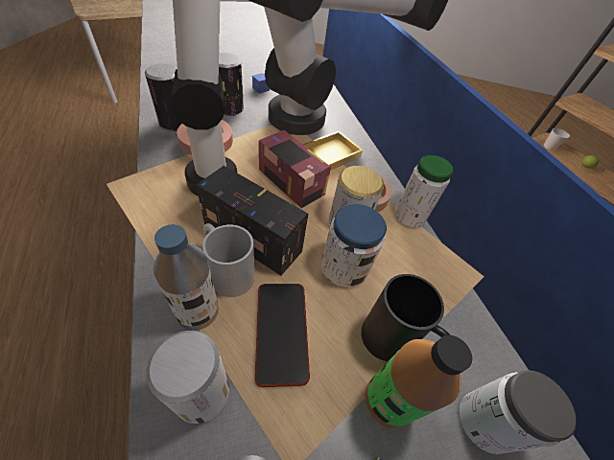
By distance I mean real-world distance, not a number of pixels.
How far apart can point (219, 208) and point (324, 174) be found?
0.206 metres

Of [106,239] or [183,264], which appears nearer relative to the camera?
[183,264]

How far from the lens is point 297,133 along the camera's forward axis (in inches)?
29.47

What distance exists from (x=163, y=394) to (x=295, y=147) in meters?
0.455

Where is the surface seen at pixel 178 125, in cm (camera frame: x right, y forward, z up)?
(-28.4, 70.7, 23.3)

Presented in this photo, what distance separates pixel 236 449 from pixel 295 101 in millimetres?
650

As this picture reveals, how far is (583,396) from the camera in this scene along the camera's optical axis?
62.8 centimetres

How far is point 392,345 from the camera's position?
1.309ft

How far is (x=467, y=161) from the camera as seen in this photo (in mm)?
811

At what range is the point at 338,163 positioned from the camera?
68.7 centimetres

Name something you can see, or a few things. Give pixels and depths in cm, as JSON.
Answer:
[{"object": "jar", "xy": [423, 190], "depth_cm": 53.1}, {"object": "can", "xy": [189, 376], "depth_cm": 29.3}, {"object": "tray", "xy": [335, 149], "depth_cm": 73.0}, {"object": "phone", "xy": [281, 336], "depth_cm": 43.9}]

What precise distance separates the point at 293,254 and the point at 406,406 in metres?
0.262

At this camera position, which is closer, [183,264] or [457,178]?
[183,264]

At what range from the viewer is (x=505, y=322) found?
0.781 m

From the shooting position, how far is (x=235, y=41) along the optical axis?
1.053 m

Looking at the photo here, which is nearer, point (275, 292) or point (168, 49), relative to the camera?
point (275, 292)

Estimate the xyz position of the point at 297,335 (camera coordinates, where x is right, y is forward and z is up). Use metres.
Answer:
(-0.013, 0.443, -0.147)

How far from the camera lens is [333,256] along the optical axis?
18.19 inches
